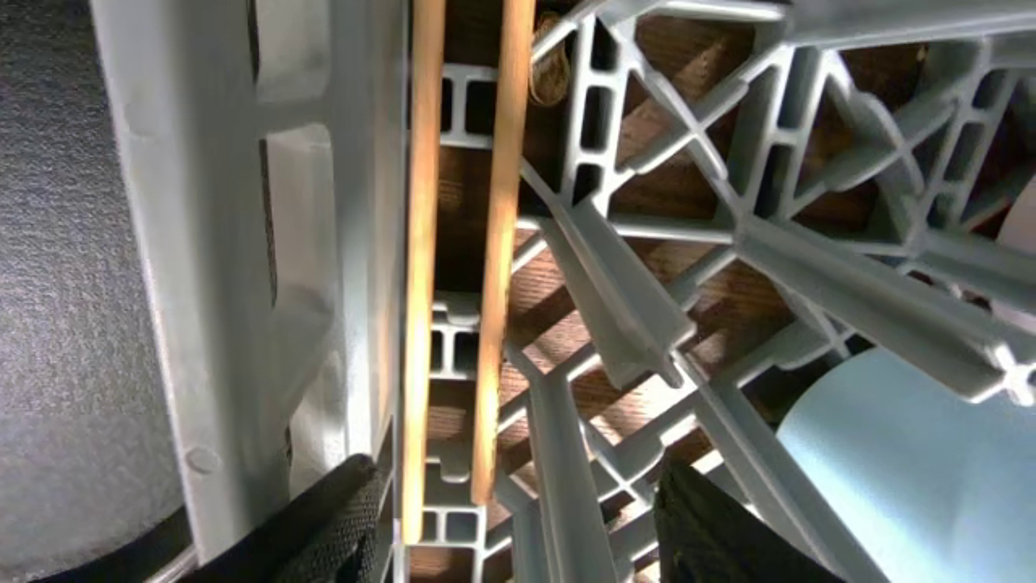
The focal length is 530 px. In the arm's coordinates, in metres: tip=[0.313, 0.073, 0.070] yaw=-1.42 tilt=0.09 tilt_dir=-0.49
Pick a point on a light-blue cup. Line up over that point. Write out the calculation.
Light-blue cup: pixel (907, 454)
Spot straight below the gripper: (504, 362)
Error right in the image ~ 0.094 m
Error up in the image ~ -0.013 m
Image right, in the arm's axes = (cos(yaw), sin(yaw)) = (cos(-1.42), sin(-1.42)) = (0.150, -0.989)
Image up, in the arm's axes = (-sin(yaw), cos(yaw)) = (0.989, 0.150)
Move = error right * image right + error up * image up = 0.094 * (0.150, -0.989) + (-0.013) * (0.989, 0.150) = (0.001, -0.095) m
Target = tip + move = (0.313, 0.073) + (0.001, -0.095) = (0.314, -0.022) m
Distance to move = sqrt(0.001**2 + (-0.095)**2) = 0.095 m
Lined up to begin with (within 0.02 m)? 0.095 >= 0.02, so no
